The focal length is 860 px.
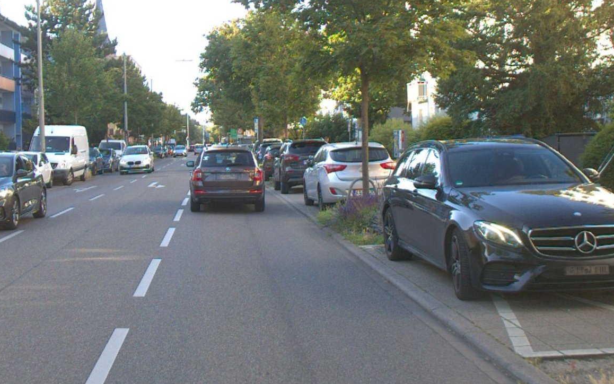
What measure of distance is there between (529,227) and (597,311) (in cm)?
86

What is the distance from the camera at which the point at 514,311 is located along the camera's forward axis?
7.76 meters

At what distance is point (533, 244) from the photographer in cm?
779

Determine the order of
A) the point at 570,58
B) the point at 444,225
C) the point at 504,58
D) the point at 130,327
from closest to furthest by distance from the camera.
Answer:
1. the point at 130,327
2. the point at 444,225
3. the point at 570,58
4. the point at 504,58

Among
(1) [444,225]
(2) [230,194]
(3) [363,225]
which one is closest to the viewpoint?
(1) [444,225]

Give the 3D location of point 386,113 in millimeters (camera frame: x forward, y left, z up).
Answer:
(65770, -6020, 5752)

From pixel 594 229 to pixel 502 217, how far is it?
78 cm

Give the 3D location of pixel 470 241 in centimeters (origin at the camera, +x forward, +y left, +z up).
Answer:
(819, -152, -43)

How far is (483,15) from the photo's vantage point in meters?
27.9

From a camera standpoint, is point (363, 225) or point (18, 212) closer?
point (363, 225)

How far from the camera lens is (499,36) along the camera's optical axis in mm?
24866

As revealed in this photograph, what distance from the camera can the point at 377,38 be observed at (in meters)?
15.4

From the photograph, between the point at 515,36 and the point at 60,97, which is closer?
the point at 515,36

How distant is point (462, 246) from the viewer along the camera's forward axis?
8305 mm

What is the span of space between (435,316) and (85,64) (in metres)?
38.5

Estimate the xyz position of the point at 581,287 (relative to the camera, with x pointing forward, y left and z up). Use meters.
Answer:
(8.12, -2.50, -0.82)

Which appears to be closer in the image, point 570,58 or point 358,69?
point 358,69

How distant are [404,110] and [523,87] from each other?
40493 mm

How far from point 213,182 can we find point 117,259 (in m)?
7.31

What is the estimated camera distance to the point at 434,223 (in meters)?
9.49

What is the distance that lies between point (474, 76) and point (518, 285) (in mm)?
18026

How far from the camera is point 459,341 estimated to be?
22.7 ft

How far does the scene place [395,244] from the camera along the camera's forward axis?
11.2 m
